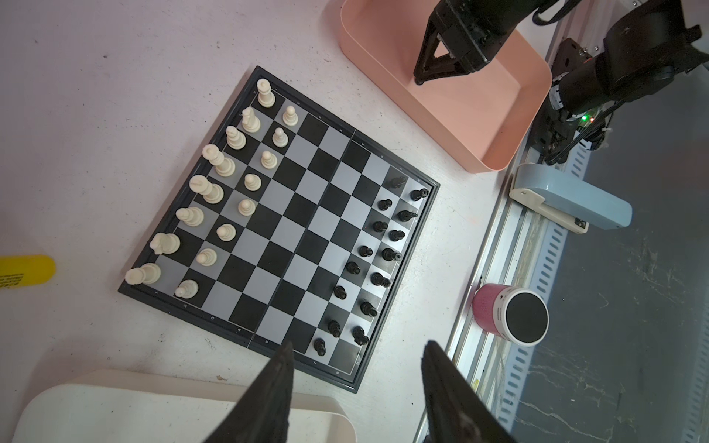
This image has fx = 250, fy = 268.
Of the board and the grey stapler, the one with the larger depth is the grey stapler.
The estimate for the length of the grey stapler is 148 mm.
